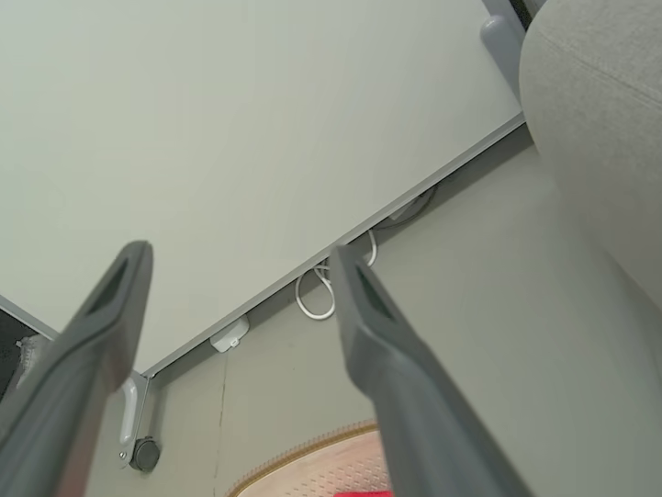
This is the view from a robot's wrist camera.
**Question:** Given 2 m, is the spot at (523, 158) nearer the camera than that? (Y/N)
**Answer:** Y

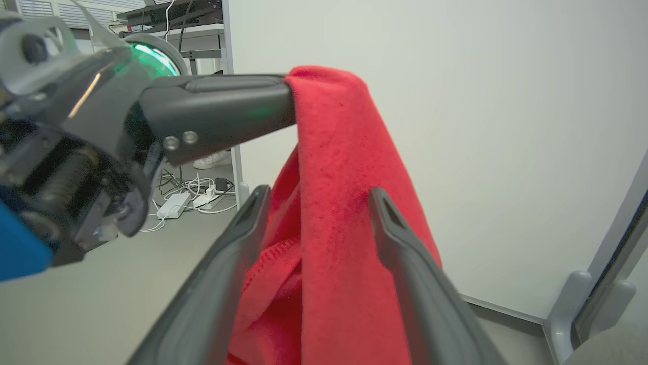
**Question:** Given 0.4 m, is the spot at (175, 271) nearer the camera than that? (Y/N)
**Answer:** N

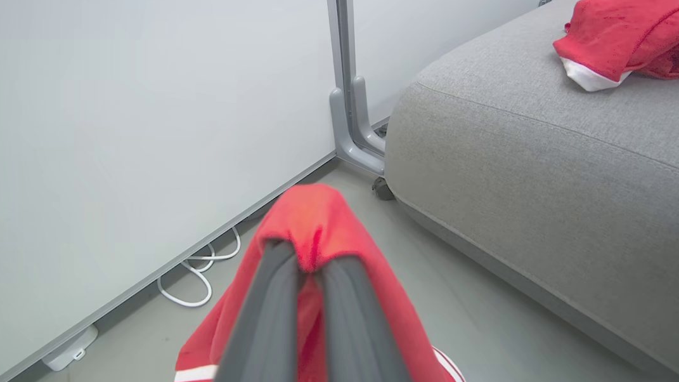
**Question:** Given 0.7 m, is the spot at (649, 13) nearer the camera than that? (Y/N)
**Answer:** Y

